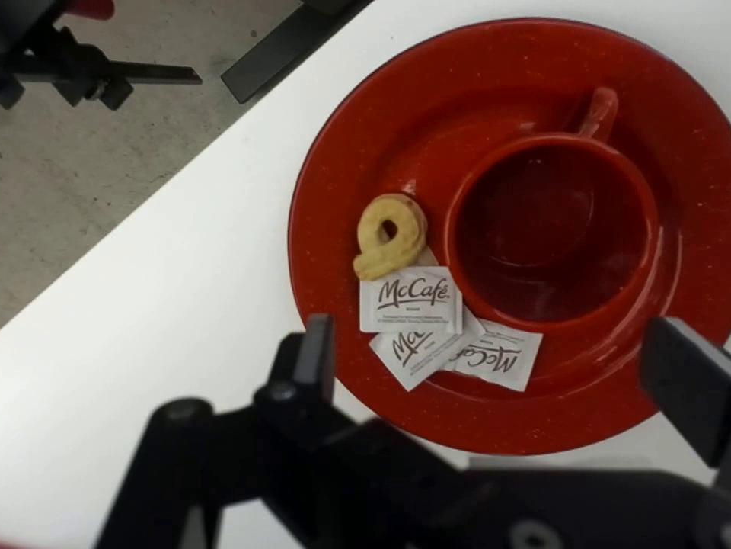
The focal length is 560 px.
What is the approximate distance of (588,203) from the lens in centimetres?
31.9

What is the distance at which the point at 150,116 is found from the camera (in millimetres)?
1422

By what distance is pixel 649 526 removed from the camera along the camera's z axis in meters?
0.083

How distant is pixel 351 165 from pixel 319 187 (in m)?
0.023

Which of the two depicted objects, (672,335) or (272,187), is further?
(272,187)

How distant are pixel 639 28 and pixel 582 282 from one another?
0.141 m

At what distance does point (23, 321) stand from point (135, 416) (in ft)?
0.359

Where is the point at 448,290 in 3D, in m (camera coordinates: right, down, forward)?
(0.052, 0.010, 0.349)

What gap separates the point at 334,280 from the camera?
1.178 ft

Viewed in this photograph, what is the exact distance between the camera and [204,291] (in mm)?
396

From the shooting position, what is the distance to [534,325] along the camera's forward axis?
26.5cm

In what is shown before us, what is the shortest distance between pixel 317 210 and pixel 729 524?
288mm

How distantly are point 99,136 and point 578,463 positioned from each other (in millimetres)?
1442

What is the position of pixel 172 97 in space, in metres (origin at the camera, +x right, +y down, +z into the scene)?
(-0.478, -0.438, 1.402)

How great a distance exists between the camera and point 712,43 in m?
0.297

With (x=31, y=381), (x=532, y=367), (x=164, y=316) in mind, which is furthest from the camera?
(x=31, y=381)

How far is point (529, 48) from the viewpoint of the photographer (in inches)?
11.37

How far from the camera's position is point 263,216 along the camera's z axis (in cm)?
37.1

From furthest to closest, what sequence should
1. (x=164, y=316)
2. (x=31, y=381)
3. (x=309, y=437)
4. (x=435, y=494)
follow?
(x=31, y=381) > (x=164, y=316) > (x=309, y=437) > (x=435, y=494)

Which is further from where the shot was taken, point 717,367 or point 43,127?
point 43,127

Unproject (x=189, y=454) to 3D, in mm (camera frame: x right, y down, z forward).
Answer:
(-30, 30, 95)

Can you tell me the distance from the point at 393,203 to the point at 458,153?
48mm

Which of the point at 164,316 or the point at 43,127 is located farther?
the point at 43,127
